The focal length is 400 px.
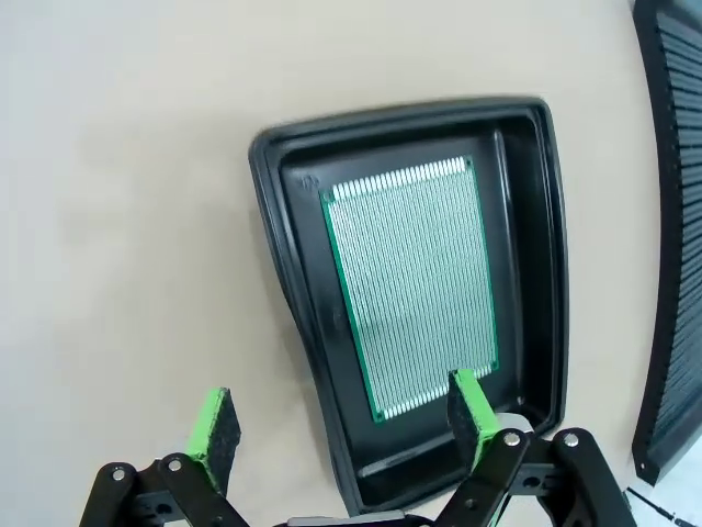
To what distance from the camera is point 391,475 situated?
0.636 ft

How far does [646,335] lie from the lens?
275 mm

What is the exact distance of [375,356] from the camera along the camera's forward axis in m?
0.184

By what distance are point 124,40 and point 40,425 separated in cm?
17.8

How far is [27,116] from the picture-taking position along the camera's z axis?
11.6 cm

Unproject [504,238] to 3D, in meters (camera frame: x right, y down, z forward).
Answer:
(0.080, -0.016, 0.197)

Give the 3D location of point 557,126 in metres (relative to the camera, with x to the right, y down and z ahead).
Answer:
(0.122, -0.083, 0.201)

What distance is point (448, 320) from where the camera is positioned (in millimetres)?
195

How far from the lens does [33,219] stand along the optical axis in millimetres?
126

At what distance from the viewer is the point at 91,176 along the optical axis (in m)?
0.132

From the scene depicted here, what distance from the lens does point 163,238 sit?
147 mm

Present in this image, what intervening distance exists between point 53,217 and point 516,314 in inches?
9.15

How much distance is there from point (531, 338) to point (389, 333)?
85mm

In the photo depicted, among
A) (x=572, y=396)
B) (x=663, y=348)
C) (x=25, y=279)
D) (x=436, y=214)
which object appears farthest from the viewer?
(x=663, y=348)

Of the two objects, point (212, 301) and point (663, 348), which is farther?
point (663, 348)

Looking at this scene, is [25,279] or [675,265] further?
[675,265]

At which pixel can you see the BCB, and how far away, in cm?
(415, 286), 18.5 cm

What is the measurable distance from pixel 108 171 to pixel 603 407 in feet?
1.214
